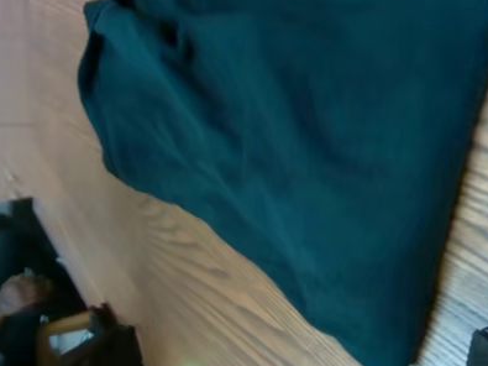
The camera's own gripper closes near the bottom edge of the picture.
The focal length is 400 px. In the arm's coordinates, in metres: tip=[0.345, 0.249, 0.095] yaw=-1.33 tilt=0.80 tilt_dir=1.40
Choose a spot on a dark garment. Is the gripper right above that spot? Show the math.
Dark garment: pixel (283, 93)
Spot straight below the gripper: (475, 258)
Gap right in the picture ≈ -0.077 m
Gap up in the picture ≈ 0.071 m
Picture right, in the arm's axes = (cos(yaw), sin(yaw)) = (cos(-1.33), sin(-1.33)) = (0.238, -0.971)
Picture up, in the arm's axes = (-sin(yaw), cos(yaw)) = (0.971, 0.238)
Move = gap right * picture right + gap up * picture up = -0.077 * (0.238, -0.971) + 0.071 * (0.971, 0.238) = (0.051, 0.092) m
Target = tip + move = (0.345, 0.249) + (0.051, 0.092) = (0.396, 0.341) m
Length of the move = sqrt(0.051^2 + 0.092^2) = 0.105 m
Lined up (within 0.02 m)? 0.105 >= 0.02, so no
